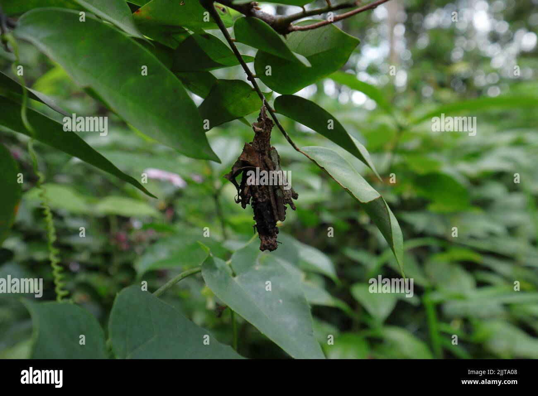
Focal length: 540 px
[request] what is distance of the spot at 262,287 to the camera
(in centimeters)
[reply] 16.6 centimetres.
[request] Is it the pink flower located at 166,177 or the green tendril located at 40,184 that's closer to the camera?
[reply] The green tendril.
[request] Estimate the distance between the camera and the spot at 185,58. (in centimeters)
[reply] 14.7 centimetres.
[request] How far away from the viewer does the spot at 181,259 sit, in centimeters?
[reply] 26.7 centimetres.
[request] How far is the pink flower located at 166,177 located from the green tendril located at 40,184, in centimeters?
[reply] 23.4 centimetres.
